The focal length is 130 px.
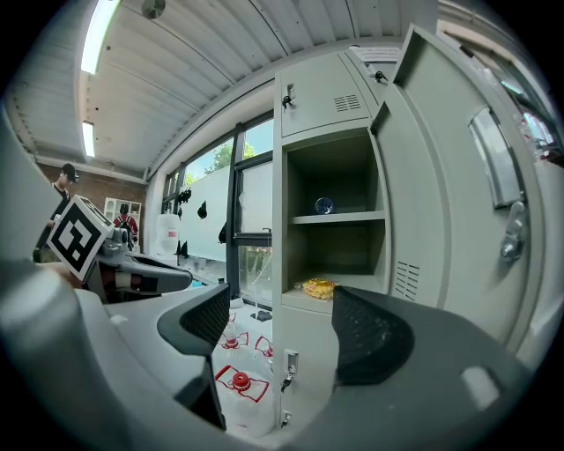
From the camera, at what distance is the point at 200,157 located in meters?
2.027

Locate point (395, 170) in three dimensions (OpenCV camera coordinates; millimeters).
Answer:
(222, -103, 202)

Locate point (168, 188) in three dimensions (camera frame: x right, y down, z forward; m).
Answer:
(-2.753, -0.875, 2.656)

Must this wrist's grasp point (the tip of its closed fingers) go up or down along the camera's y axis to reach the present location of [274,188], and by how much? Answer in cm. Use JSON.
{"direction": "up", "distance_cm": 14.8}

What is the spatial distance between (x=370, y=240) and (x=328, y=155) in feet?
1.282

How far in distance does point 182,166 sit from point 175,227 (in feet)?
5.971

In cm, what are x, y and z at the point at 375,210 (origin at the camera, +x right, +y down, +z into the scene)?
(32.3, -4.6, 39.6)

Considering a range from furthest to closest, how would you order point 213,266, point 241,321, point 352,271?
1. point 213,266
2. point 241,321
3. point 352,271

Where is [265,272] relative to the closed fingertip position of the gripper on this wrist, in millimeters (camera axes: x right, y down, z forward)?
(-138, 422, 1134)

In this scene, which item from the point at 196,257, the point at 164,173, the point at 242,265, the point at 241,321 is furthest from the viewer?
the point at 164,173

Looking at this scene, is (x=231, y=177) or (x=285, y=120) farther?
(x=231, y=177)

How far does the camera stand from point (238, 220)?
4.571 ft

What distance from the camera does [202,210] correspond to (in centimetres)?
176.2

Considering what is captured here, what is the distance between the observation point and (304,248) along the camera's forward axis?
0.604m

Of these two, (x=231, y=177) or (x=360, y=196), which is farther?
(x=231, y=177)

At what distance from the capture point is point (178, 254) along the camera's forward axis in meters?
2.102

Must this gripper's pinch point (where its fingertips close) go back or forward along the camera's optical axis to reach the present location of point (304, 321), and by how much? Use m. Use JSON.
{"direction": "forward", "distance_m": 0.179}

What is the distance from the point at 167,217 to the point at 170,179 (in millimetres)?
2363

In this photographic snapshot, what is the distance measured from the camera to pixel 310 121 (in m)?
0.321

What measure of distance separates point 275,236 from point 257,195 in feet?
3.424

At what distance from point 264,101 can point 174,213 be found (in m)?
2.446

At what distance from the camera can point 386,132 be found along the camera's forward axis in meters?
0.200

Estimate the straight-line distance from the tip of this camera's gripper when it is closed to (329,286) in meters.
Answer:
0.249

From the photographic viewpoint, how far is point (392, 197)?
223 millimetres

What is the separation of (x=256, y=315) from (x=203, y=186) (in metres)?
1.872

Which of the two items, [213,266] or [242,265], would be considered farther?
[213,266]

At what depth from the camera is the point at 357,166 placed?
487 millimetres
